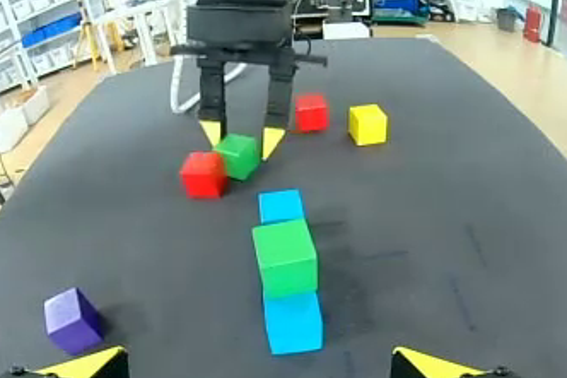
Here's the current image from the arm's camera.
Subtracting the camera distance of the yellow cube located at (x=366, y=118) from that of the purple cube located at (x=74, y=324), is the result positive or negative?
Negative
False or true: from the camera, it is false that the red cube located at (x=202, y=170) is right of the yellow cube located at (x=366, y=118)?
True
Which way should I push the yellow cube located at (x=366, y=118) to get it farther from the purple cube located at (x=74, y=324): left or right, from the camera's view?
Right
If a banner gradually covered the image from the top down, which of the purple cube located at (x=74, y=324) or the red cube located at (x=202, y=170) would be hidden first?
The red cube
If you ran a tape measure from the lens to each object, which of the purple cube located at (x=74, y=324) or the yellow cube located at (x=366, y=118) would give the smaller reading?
The purple cube
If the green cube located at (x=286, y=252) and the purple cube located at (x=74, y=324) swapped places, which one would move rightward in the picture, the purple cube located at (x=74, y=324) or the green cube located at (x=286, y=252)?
The purple cube
